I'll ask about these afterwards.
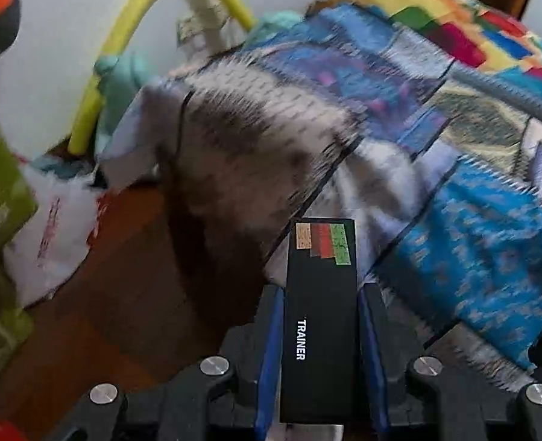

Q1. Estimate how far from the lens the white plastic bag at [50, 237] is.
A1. 714 millimetres

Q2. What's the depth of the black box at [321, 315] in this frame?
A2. 115 millimetres

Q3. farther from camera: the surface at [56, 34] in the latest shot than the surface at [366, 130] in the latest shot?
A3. yes

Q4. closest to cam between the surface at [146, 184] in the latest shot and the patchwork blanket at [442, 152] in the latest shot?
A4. the patchwork blanket at [442, 152] in the latest shot

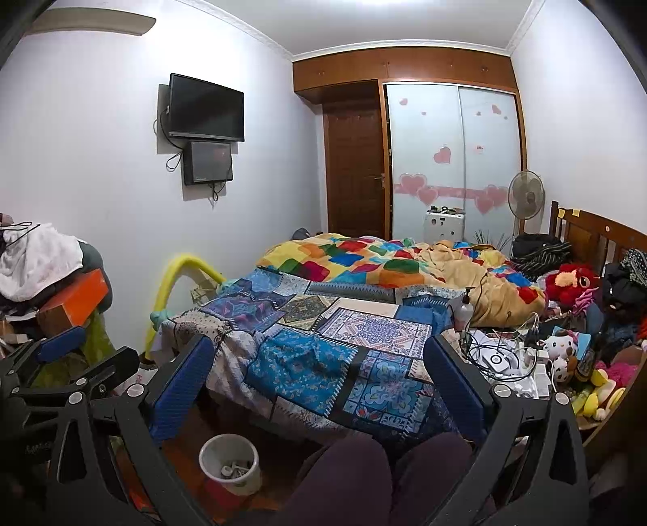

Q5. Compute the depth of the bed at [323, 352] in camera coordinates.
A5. 625 millimetres

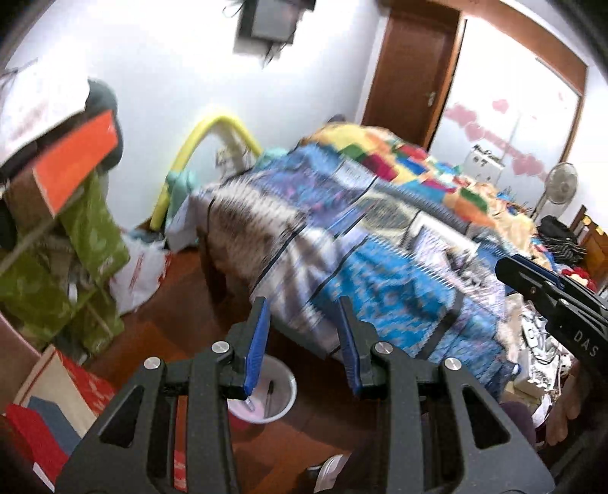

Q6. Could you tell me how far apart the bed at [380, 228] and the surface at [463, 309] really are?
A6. 284 millimetres

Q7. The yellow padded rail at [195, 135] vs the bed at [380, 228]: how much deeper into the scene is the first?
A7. 399 millimetres

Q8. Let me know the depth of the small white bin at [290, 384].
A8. 511 millimetres

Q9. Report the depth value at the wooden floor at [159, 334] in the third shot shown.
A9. 687 millimetres

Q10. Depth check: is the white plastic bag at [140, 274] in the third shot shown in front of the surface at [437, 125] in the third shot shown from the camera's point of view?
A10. yes

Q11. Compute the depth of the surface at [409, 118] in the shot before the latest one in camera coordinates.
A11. 2072 millimetres

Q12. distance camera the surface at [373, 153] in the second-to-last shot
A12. 2902 millimetres

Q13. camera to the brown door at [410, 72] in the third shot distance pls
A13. 2063 millimetres

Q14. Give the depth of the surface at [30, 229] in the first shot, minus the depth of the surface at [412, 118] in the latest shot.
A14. -1724 millimetres

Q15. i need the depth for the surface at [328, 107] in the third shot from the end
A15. 415 millimetres

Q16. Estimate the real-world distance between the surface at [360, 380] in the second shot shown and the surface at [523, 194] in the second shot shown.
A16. 2023 millimetres

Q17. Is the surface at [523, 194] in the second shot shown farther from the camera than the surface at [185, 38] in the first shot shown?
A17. yes

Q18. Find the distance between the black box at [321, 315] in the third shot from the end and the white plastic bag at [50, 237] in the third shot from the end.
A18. 783 millimetres

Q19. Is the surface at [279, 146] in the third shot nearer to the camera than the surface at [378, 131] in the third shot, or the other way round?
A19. the surface at [378, 131] in the third shot

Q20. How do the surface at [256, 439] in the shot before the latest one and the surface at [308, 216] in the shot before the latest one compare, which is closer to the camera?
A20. the surface at [256, 439] in the shot before the latest one

